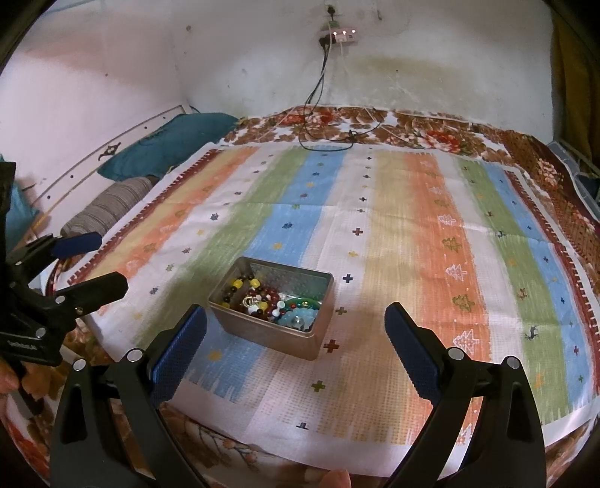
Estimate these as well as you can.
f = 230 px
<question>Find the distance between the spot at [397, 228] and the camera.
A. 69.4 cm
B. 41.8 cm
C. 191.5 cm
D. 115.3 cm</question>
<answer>B. 41.8 cm</answer>
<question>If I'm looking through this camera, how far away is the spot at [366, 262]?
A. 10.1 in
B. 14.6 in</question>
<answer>B. 14.6 in</answer>
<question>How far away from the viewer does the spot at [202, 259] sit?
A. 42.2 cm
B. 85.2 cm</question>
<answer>A. 42.2 cm</answer>
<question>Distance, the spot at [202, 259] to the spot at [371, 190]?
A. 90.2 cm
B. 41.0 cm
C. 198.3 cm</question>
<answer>B. 41.0 cm</answer>
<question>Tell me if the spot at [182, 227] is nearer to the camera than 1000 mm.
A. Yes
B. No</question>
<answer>A. Yes</answer>
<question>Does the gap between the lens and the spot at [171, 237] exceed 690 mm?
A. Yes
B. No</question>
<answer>B. No</answer>
